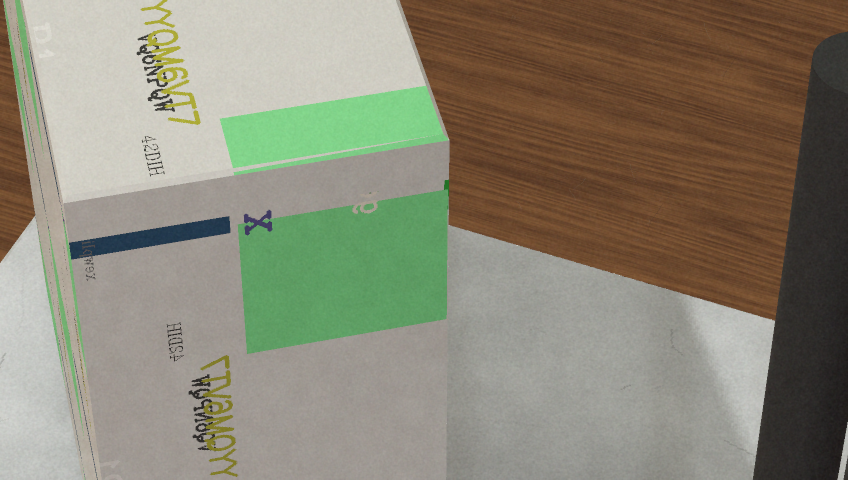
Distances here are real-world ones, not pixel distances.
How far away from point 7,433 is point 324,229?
0.733 feet

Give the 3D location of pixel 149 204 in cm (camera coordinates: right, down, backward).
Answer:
(-4.3, -0.6, -40.7)

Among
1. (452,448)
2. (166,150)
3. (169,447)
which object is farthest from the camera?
(452,448)

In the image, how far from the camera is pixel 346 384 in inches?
17.61

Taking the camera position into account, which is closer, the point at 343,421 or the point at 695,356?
the point at 343,421

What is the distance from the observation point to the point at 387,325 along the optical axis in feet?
1.441

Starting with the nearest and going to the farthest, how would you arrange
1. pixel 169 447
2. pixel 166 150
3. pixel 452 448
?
pixel 166 150, pixel 169 447, pixel 452 448

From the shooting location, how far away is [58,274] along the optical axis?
50.8 cm

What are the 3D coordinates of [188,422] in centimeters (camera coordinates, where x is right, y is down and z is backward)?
(-4.0, 3.1, -44.5)

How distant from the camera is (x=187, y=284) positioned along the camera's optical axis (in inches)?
16.57

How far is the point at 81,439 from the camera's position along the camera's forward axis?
55.1cm

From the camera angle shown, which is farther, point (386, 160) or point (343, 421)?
point (343, 421)

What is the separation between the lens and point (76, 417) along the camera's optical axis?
0.563 m

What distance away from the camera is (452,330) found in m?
0.645

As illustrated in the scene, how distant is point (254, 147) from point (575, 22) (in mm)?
1487

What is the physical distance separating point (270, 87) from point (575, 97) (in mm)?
1415

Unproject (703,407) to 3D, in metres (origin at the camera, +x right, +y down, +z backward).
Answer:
(0.067, 0.040, -0.627)

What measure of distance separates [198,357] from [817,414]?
0.180 metres

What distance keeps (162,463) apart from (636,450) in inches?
7.59

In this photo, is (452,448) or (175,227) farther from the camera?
(452,448)

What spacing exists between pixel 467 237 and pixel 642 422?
2.94 inches

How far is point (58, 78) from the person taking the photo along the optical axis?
42.1 cm

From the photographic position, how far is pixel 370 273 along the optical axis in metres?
0.429
